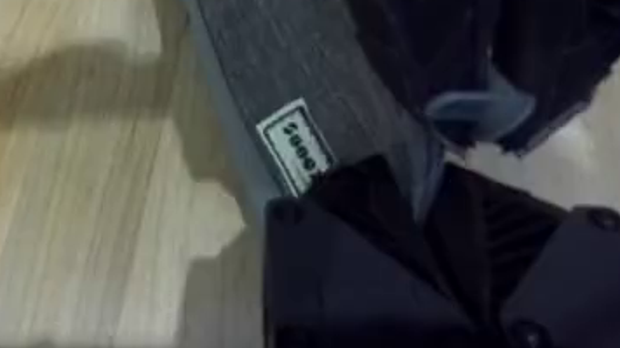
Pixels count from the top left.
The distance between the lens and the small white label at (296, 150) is 21 cm.
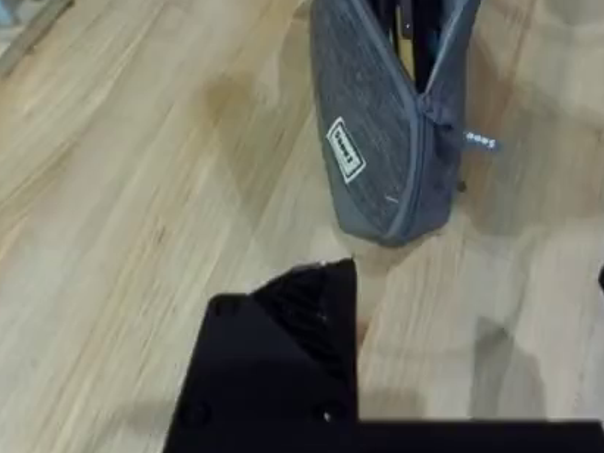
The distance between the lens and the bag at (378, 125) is 30 cm.
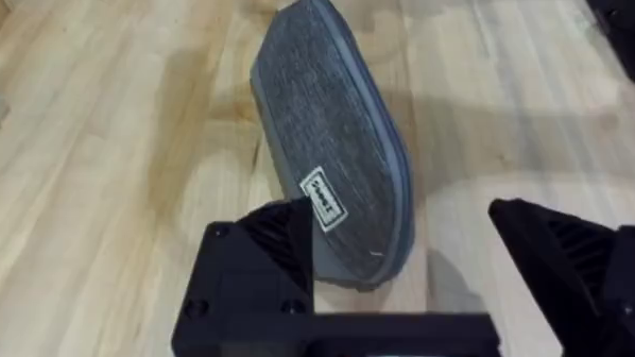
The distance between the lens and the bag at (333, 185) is 23 cm.
